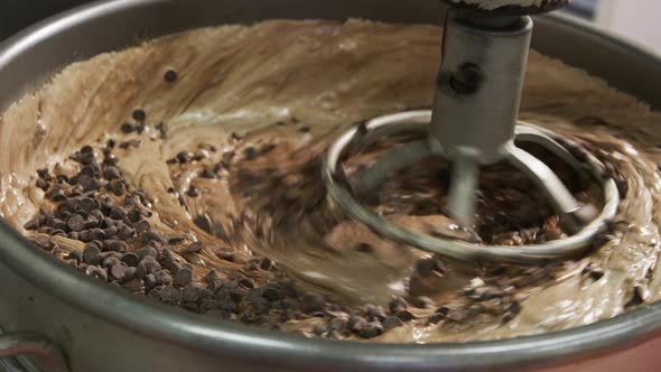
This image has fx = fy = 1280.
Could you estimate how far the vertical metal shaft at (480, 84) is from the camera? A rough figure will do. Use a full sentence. The vertical metal shaft at (480, 84) sits 0.80 meters from the camera.
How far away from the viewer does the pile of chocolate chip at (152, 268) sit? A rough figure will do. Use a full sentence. The scene depth at the pile of chocolate chip at (152, 268) is 0.77 meters.
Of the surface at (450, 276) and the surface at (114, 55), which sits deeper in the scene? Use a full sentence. Between the surface at (450, 276) and the surface at (114, 55), the object deeper in the scene is the surface at (114, 55).
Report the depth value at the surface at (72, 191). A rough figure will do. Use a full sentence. The surface at (72, 191) sits 0.87 meters from the camera.
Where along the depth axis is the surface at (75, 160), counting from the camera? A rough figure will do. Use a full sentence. The surface at (75, 160) is at a depth of 0.92 meters.
